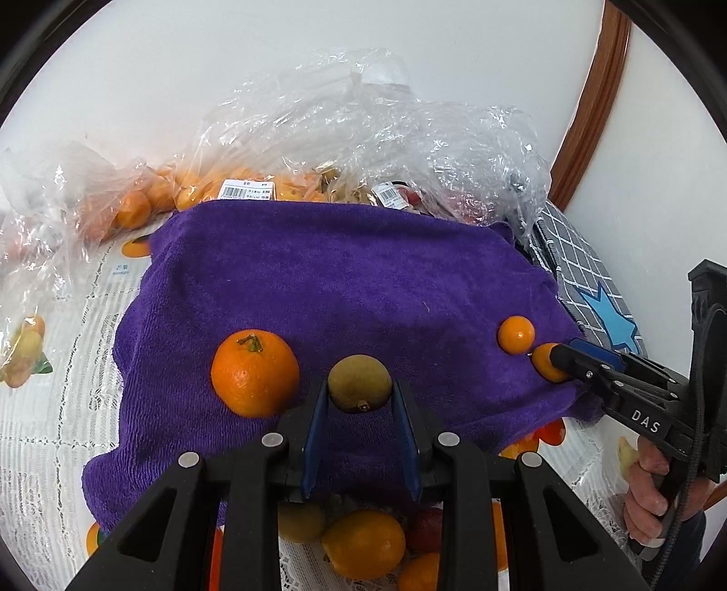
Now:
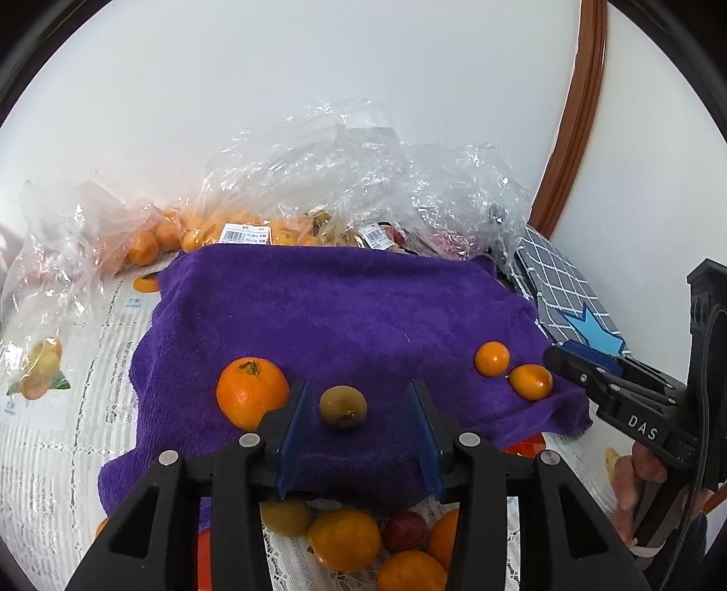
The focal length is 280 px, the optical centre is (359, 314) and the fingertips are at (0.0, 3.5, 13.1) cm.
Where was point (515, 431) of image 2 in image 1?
[538, 414]
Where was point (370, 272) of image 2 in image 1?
[385, 234]
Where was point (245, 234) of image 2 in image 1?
[246, 190]
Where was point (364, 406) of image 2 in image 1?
[387, 381]
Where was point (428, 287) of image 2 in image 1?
[446, 253]
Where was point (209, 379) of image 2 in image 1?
[203, 355]
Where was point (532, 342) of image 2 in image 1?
[554, 318]
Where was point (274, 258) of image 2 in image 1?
[278, 215]
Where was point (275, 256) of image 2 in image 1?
[279, 212]
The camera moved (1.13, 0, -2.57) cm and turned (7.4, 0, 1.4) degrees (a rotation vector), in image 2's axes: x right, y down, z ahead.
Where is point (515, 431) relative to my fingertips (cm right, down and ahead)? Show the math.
Match in image 1: (538, 414)
Lens distortion: too large to triangulate
Depth by eye ≈ 15.7 cm
Right of the camera ≈ 10.6 cm
Down from the camera ≈ 8.0 cm
From the fingertips = (right, down, depth) − fingertips = (10.6, 8.0, 15.7) − (0.0, 3.5, 13.1) = (10.6, 4.5, 2.6) cm
Between the fingers? no
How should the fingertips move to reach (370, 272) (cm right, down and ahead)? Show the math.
Match in image 1: (385, 234)
Lens distortion: small
Without the rotation = (385, 234) rotated by (-7.4, 0, -1.4) degrees = (383, 271)
Shift in x = 383 − 370 = 13 px
Pixels from centre = 383 − 359 = 24 px
Depth = (focal length × move right − pixels from centre × move ahead) ÷ shift = (280 × 1.13 − 24 × (-2.57)) ÷ 13 = (316.4 − (-61.68)) ÷ 13 = 378.08 ÷ 13 = 29.1 cm
Right of the camera = (x − centre x) × depth ÷ focal length = (370 − 359) × 29.1 ÷ 280 = 1.1 cm
Down from the camera = (y − centre y) × depth ÷ focal length = (272 − 314) × 29.1 ÷ 280 = -4.4 cm
From the fingertips = (right, down, depth) − fingertips = (1.1, -4.4, 29.1) − (0.0, 3.5, 13.1) = (1.1, -7.9, 16.0) cm
Between the fingers? no
